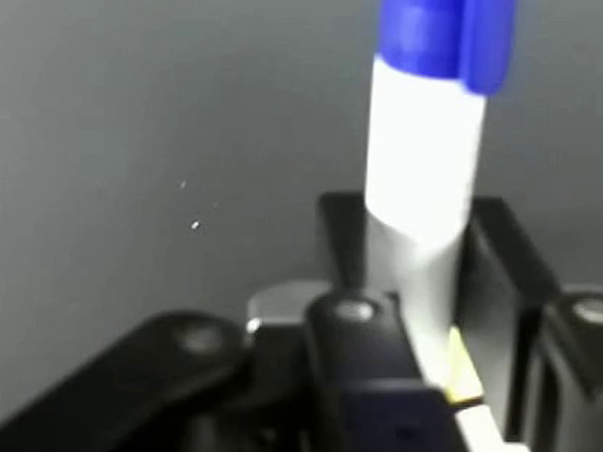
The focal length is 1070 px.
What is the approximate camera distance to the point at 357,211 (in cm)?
15.9

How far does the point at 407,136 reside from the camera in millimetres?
151

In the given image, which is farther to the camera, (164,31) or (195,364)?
(164,31)

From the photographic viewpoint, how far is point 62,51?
0.320 meters

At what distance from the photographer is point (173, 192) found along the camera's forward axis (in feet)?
1.076

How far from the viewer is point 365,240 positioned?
16.0cm

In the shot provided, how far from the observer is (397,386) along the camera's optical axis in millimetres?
108

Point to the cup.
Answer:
(464, 375)

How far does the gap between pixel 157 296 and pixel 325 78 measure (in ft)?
0.278

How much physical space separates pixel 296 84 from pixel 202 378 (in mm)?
219

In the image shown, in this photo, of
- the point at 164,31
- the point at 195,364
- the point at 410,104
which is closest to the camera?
the point at 195,364

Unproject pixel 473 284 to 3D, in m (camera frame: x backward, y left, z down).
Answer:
(-0.163, -0.025, 0.008)

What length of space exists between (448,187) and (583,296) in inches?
1.05

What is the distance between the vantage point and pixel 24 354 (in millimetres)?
332

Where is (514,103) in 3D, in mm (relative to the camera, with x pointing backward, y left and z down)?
(-333, -65, -38)

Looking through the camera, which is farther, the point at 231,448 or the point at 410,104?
the point at 410,104

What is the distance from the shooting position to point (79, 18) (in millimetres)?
319

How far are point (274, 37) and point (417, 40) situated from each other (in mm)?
183
